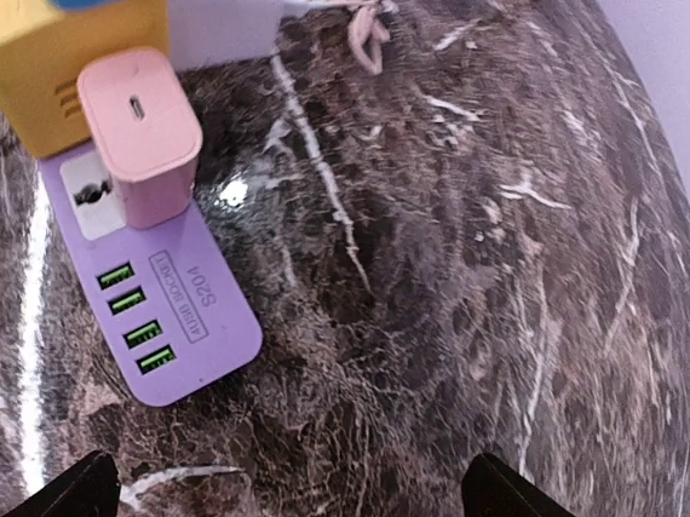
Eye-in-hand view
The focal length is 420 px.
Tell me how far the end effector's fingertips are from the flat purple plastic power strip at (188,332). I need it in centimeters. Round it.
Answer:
Estimated at 6 cm.
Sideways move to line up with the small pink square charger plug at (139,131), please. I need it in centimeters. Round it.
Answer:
Approximately 4 cm to the left.
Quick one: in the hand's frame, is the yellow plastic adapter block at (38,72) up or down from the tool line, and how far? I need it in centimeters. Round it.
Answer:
Move 10 cm up.
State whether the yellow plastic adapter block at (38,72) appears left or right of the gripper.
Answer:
Left!
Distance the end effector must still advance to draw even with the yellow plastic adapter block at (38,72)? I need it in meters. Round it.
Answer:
About 0.05 m.
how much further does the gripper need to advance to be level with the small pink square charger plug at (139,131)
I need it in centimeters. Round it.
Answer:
Something like 4 cm.
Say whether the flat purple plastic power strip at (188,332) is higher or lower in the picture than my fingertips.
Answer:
The flat purple plastic power strip at (188,332) is higher in the picture.
